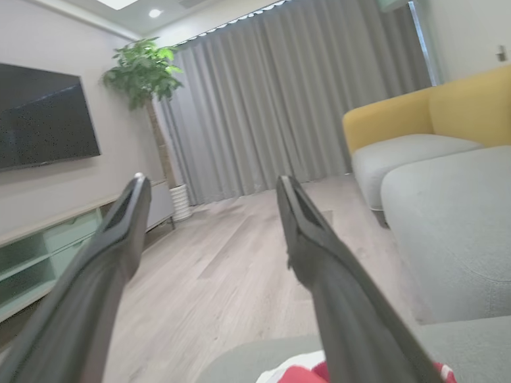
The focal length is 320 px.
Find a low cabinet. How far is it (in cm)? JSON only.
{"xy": [6, 271], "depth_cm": 165.6}
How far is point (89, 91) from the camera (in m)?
2.96
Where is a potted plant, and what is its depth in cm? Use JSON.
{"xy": [142, 70], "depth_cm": 318.2}
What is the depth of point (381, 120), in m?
2.61
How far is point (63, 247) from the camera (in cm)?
190.1
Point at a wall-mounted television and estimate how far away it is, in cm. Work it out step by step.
Position in the image: (6, 110)
Edges: (2, 63), (19, 169)
Apparent size = √((19 - 2)² + (169 - 63)²) = 107 px
Actual size ≈ 72.5 cm
Depth = focal length · actual size / apparent size = 320 · 72.5 / 107 = 216.8 cm
